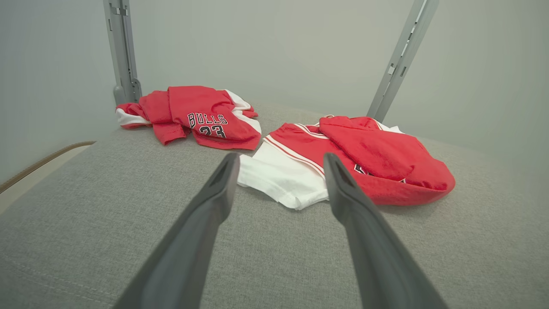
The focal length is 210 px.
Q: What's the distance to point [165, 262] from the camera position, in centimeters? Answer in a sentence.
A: Relative to the camera, point [165, 262] sits at a depth of 5.6 centimetres.
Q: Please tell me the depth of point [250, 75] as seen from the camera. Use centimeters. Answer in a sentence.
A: The estimated depth of point [250, 75] from the camera is 81.7 centimetres.
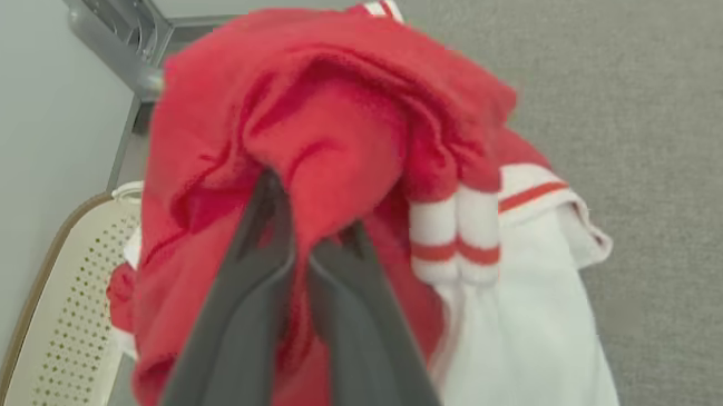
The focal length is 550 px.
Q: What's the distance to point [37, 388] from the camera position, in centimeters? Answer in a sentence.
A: Relative to the camera, point [37, 388] sits at a depth of 57.8 centimetres.
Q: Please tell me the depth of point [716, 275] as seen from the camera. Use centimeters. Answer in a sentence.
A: The estimated depth of point [716, 275] from the camera is 26.2 centimetres.
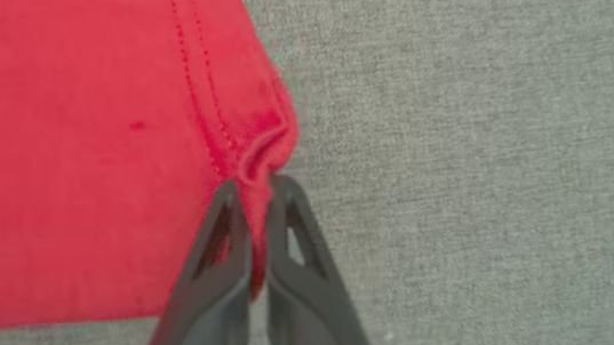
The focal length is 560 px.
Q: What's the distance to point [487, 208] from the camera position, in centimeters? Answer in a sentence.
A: Relative to the camera, point [487, 208] sits at a depth of 16.4 centimetres.
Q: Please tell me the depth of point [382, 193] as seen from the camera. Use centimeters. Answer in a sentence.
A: The estimated depth of point [382, 193] from the camera is 15.7 centimetres.
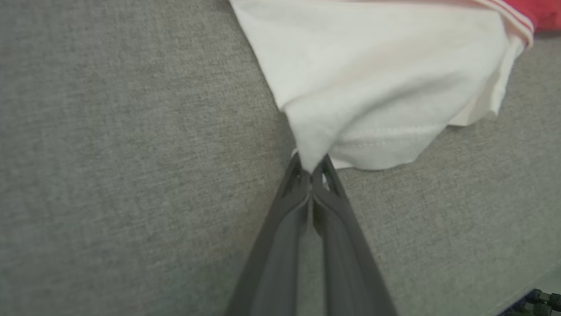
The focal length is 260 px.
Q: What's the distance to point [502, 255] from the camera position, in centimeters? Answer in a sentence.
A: Relative to the camera, point [502, 255] sits at a depth of 11.5 centimetres.
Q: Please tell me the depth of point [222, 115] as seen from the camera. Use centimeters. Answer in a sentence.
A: The estimated depth of point [222, 115] from the camera is 9.6 centimetres.
